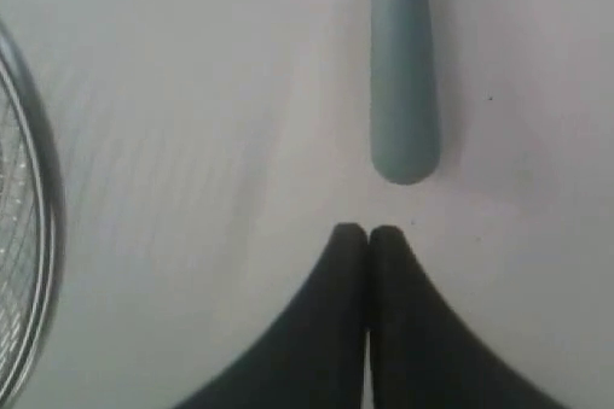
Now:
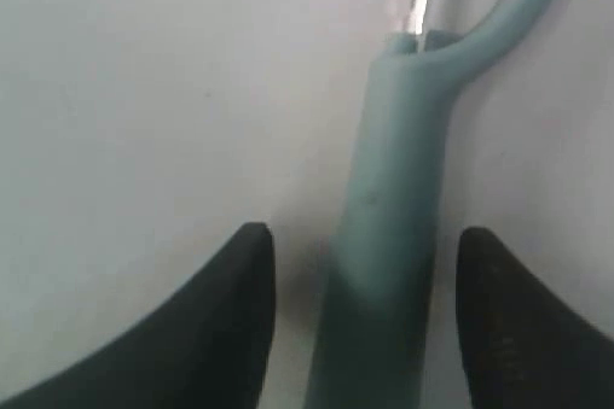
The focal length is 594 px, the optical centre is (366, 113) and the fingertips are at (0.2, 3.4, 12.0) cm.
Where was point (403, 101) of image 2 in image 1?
out of view
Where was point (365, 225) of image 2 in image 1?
out of view
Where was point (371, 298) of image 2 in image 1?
[400, 35]
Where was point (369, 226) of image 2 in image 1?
out of view
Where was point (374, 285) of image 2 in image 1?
[397, 28]
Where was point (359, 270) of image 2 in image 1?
[390, 22]
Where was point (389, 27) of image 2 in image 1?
out of view
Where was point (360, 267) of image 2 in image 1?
[390, 19]
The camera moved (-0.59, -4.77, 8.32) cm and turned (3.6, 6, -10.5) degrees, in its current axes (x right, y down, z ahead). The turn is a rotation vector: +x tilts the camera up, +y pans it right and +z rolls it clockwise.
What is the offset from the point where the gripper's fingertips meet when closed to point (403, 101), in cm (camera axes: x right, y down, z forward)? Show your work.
Same point in image 1: out of view, so can't triangulate
Estimated depth ~ 11.7 cm
Right of the camera = (x - centre x) * depth / focal length = (403 - 366) * 11.7 / 594 = 0.7 cm
Down from the camera = (y - centre y) * depth / focal length = (101 - 113) * 11.7 / 594 = -0.2 cm
Offset = (right, down, depth) - fingertips = (0.7, -0.2, 11.7) - (0.2, 3.4, 12.0) = (0.5, -3.6, -0.3) cm
Between the fingers? no
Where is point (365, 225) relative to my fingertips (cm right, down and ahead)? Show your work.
Same point in image 1: out of view, so can't triangulate
Estimated depth ~ 11.5 cm
Right of the camera = (x - centre x) * depth / focal length = (365 - 366) * 11.5 / 594 = 0.0 cm
Down from the camera = (y - centre y) * depth / focal length = (225 - 113) * 11.5 / 594 = 2.2 cm
Offset = (right, down, depth) - fingertips = (0.0, 2.2, 11.5) - (0.2, 3.4, 12.0) = (-0.2, -1.2, -0.5) cm
Between the fingers? maybe
